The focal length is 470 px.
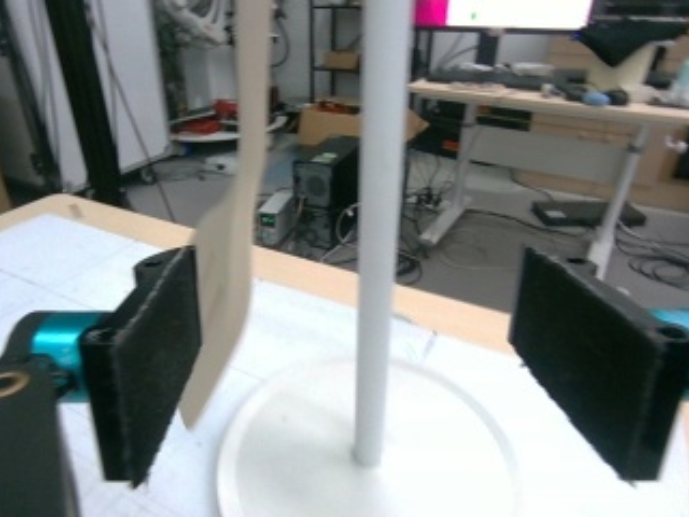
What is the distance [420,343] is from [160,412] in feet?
1.25

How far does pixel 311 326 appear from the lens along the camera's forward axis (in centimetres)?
45.9

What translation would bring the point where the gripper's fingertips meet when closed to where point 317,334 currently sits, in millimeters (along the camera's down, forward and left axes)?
(67, 335, 26)

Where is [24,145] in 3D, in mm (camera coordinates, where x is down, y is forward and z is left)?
(-514, 2005, 1454)

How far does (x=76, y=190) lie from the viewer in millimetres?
2070

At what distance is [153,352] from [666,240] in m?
2.41

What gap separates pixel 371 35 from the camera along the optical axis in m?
0.18

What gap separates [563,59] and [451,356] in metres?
2.16

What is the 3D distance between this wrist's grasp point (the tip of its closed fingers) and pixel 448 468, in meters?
0.25

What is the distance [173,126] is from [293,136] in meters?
0.86

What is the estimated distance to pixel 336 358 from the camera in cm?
40.4

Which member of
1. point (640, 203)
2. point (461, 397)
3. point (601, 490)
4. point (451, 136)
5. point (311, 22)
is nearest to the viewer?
point (601, 490)

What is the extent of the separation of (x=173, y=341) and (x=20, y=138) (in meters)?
2.46

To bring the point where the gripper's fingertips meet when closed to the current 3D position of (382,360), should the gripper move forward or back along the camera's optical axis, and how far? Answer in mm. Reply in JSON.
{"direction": "forward", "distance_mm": 160}

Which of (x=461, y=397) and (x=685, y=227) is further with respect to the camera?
(x=685, y=227)

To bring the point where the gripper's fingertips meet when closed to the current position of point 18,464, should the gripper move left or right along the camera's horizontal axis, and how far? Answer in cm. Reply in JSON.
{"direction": "left", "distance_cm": 3.4}

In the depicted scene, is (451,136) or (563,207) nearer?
(563,207)

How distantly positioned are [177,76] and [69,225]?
9.023ft

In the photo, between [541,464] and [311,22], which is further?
[311,22]

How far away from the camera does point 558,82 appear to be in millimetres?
1481

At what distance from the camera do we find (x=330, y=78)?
3389 millimetres

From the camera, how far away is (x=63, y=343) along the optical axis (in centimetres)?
7.0

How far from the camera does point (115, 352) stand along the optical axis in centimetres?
6.3

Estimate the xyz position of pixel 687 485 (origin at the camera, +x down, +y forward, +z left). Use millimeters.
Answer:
(151, 328, -226)

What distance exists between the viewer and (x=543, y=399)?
38.7 centimetres

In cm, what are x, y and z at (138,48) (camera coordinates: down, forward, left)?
(-104.9, 224.9, 102.7)

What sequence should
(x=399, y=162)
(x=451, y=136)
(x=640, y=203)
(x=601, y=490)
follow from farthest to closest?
(x=451, y=136)
(x=640, y=203)
(x=601, y=490)
(x=399, y=162)
